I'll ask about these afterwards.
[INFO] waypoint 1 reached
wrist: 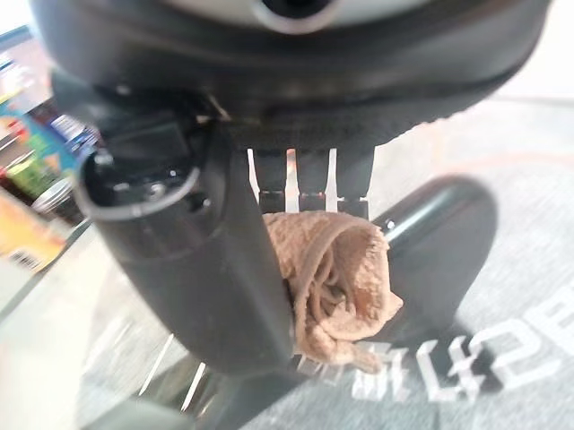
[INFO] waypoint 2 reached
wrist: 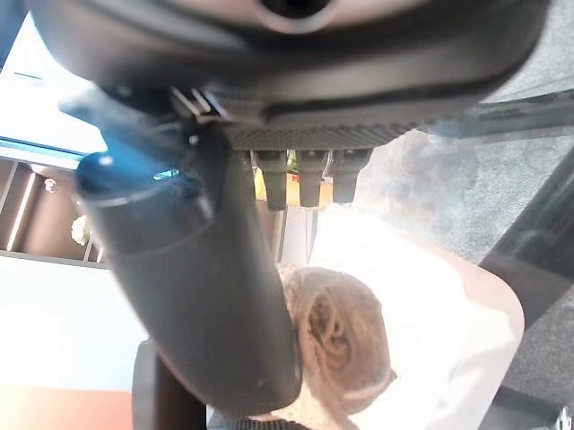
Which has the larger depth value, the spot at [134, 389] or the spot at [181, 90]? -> Between the spot at [134, 389] and the spot at [181, 90], the object deeper in the scene is the spot at [134, 389].
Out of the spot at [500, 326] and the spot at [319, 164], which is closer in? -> The nearer to the camera, of the spot at [500, 326] and the spot at [319, 164], is the spot at [319, 164].
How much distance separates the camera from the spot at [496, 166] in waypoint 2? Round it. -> As far as I can tell, the spot at [496, 166] in waypoint 2 is 62 centimetres from the camera.
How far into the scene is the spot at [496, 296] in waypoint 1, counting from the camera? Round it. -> The spot at [496, 296] in waypoint 1 appears at a camera distance of 14 centimetres.
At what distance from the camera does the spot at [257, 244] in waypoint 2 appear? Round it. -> The spot at [257, 244] in waypoint 2 is at a depth of 8 centimetres.
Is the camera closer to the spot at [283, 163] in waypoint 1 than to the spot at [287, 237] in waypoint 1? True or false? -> False.
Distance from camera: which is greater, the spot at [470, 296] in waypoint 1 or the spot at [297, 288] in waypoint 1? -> From the camera's viewpoint, the farther of the spot at [470, 296] in waypoint 1 and the spot at [297, 288] in waypoint 1 is the spot at [470, 296] in waypoint 1.
